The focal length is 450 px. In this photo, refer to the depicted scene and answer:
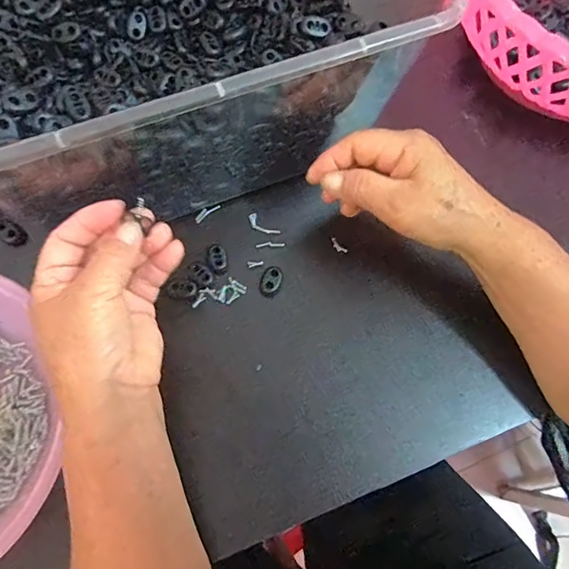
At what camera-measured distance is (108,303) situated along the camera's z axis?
22.9 centimetres

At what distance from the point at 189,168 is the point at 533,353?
0.848 ft

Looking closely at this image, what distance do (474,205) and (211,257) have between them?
0.594 ft

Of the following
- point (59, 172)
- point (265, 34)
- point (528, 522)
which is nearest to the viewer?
point (59, 172)

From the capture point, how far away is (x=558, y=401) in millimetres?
306

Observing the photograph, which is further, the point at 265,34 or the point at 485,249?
the point at 265,34

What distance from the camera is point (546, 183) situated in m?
1.166

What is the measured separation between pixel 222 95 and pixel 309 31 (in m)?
0.127

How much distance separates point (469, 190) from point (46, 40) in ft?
0.987

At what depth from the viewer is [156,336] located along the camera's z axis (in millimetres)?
266

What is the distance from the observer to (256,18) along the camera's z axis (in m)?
0.329

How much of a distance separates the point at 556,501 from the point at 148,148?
92.2cm

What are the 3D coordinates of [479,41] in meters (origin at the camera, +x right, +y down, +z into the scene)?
(0.154, -0.194, 0.358)

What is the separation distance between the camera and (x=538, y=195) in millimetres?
1205

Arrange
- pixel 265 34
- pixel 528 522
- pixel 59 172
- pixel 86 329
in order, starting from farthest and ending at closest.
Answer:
pixel 528 522, pixel 265 34, pixel 59 172, pixel 86 329

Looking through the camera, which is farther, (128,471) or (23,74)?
(23,74)

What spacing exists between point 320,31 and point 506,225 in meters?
0.177

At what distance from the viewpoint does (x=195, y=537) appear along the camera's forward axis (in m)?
0.258

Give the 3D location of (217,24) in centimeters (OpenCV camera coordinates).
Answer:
(-5.1, -19.7, 33.3)

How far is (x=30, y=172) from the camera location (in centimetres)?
23.6

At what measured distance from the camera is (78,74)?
0.312m

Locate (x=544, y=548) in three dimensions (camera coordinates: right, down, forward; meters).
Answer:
(0.513, 0.522, 0.904)

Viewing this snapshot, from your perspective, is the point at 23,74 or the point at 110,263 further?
the point at 23,74
